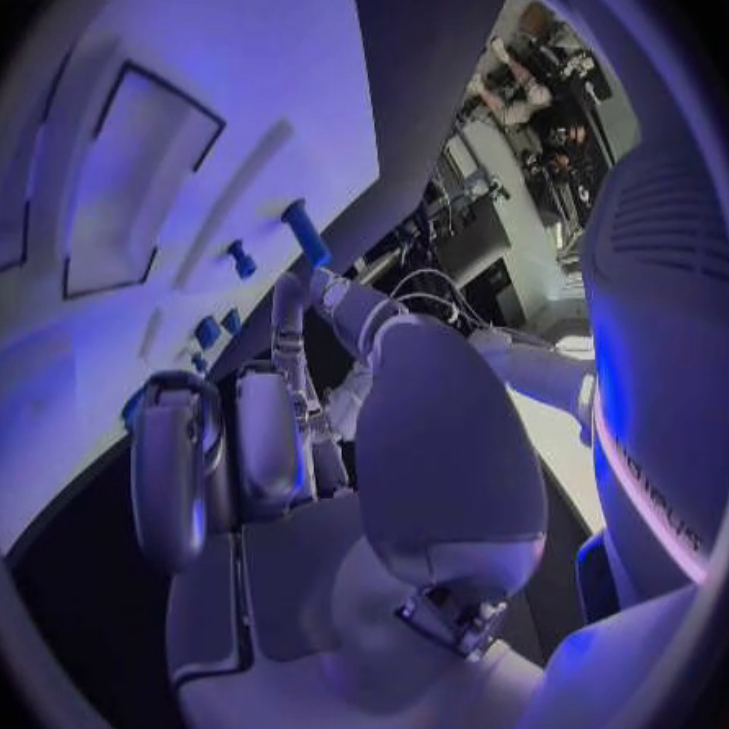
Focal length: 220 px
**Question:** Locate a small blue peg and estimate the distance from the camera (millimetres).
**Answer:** <304, 232>, 142 millimetres

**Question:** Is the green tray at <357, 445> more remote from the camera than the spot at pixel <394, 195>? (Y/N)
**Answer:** No green tray in view

